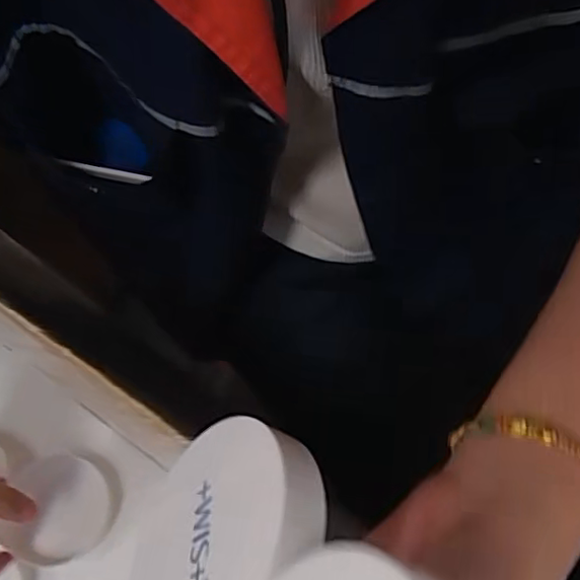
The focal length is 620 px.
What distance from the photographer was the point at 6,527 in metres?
0.465

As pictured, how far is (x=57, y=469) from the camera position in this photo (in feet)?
1.579

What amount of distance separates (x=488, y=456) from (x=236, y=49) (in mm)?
180

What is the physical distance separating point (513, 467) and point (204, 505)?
10.3 cm

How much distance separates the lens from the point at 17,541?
1.533 ft

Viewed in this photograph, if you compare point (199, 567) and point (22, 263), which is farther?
point (22, 263)

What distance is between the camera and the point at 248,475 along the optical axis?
0.648 feet

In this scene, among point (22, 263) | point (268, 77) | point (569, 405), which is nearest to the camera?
point (569, 405)

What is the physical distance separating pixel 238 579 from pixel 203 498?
1.47 inches

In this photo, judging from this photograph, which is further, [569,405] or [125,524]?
[125,524]

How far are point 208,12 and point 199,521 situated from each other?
180 millimetres

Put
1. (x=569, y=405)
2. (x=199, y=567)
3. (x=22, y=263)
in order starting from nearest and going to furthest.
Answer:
(x=199, y=567), (x=569, y=405), (x=22, y=263)

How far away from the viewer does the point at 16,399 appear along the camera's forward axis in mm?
504

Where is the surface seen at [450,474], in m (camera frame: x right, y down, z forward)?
(0.056, 0.064, 0.215)

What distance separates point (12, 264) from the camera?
51.6 centimetres

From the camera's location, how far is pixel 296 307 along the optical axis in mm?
495

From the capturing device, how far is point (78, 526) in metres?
0.473

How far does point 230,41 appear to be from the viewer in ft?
0.793

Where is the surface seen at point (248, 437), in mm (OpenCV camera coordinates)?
(-13, 49, 207)

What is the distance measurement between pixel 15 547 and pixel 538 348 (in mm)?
403

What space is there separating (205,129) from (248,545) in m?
0.181

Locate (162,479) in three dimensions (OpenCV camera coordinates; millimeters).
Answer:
(-100, 149, 494)

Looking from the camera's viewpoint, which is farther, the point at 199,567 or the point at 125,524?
the point at 125,524
